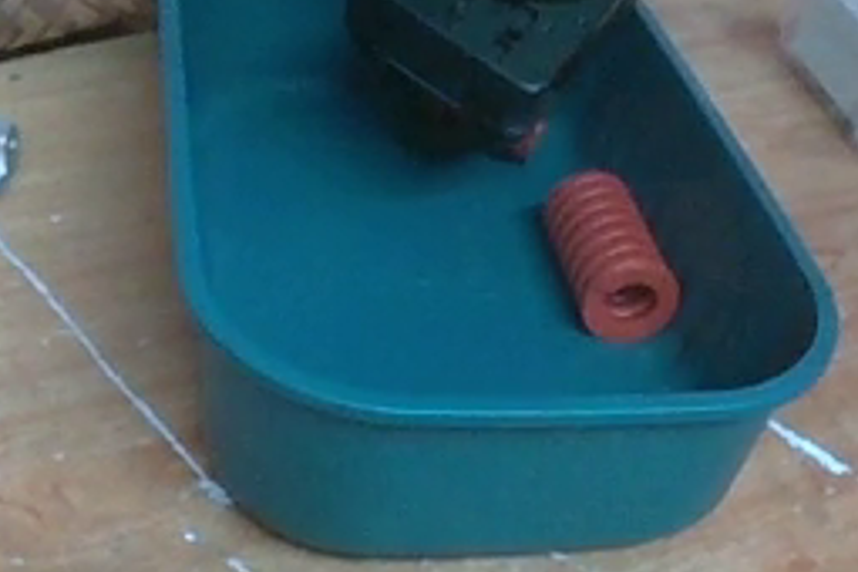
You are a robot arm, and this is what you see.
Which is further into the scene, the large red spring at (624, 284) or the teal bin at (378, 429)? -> The large red spring
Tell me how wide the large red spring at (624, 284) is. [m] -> 0.029 meters
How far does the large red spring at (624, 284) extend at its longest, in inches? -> 2.2 inches
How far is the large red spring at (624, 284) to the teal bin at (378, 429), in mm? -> 133 millimeters
